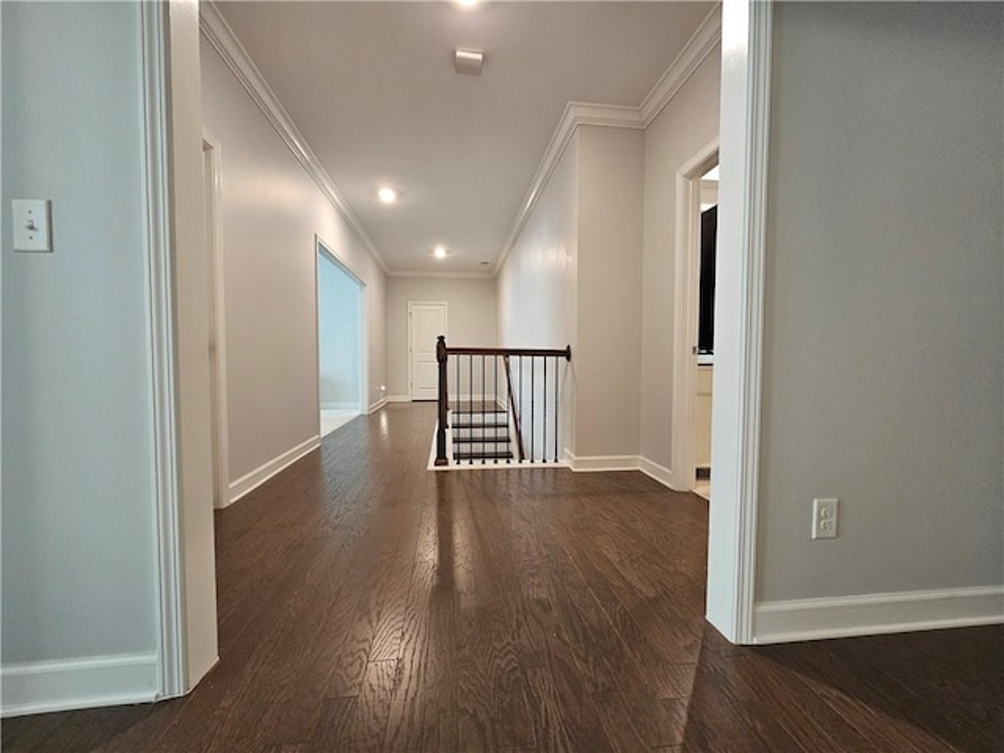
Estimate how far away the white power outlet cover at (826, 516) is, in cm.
119.7
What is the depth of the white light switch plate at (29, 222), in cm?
90.4
